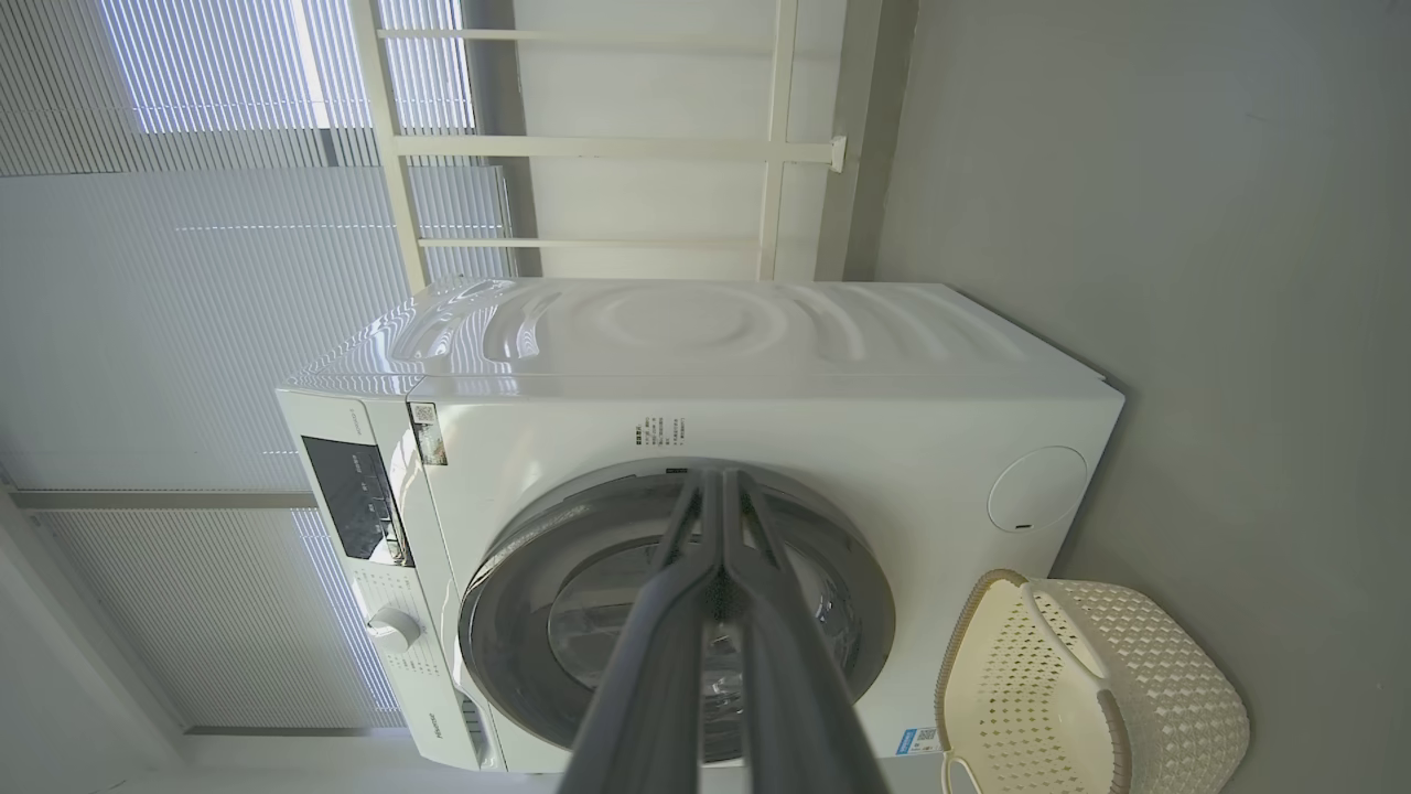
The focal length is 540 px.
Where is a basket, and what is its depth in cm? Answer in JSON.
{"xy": [1119, 687], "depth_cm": 37.7}
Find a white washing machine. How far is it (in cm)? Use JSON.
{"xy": [507, 422], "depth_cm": 47.2}
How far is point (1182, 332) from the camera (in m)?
0.467
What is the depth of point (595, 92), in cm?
111.0
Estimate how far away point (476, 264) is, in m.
1.219
